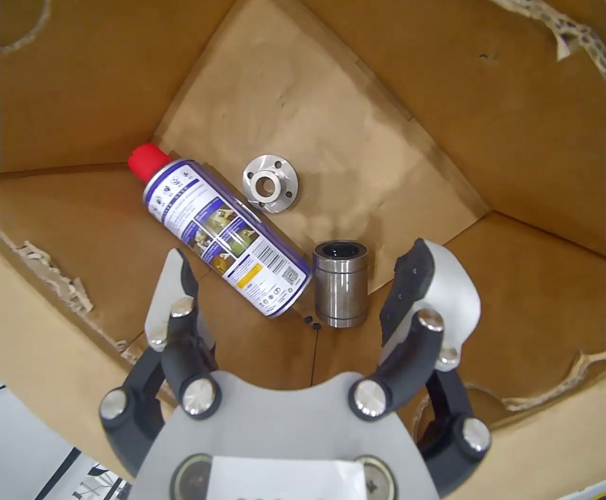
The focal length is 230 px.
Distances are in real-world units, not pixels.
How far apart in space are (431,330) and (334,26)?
8.49 inches

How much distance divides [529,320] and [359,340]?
12.8cm

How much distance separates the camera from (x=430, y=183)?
0.662 ft

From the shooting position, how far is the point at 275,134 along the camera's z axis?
8.37 inches

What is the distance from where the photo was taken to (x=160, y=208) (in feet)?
0.62

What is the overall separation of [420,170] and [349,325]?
0.16 m

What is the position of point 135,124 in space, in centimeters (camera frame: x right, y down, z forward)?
(-14.7, -10.9, 19.8)

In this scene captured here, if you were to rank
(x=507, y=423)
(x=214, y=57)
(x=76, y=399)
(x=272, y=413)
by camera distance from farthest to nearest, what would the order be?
(x=214, y=57) → (x=76, y=399) → (x=507, y=423) → (x=272, y=413)

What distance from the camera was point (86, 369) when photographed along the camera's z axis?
5.08 inches

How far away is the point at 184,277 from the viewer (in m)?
0.10

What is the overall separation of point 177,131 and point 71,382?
22.8cm

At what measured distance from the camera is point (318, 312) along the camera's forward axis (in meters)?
0.22

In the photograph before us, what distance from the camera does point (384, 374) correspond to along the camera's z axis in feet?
0.20

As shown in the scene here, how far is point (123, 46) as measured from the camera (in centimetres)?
13.6

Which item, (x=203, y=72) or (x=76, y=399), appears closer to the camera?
(x=76, y=399)

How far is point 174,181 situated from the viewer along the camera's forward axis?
0.18 metres

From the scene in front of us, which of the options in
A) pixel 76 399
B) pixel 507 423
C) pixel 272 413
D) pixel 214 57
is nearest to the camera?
pixel 272 413

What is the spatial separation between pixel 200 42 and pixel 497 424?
1.082 ft

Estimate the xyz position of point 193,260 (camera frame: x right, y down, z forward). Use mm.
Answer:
(-96, 16, 211)

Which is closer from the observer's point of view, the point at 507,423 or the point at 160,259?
the point at 507,423

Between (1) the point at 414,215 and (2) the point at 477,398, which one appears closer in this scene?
(2) the point at 477,398

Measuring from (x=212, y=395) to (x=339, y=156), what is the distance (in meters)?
0.20

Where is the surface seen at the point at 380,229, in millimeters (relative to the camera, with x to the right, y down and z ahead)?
(85, -14, 223)
